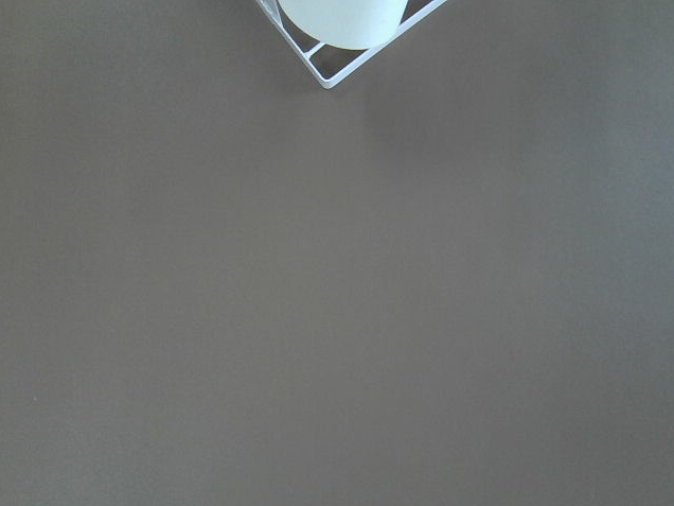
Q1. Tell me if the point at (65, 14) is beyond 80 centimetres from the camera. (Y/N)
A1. N

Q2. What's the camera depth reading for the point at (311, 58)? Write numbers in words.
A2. Thirty-seven centimetres

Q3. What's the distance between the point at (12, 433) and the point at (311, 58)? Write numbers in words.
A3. Thirty-six centimetres

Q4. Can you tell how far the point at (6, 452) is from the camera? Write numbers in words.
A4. Thirty-six centimetres

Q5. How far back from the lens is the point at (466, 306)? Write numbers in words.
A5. Thirty-six centimetres

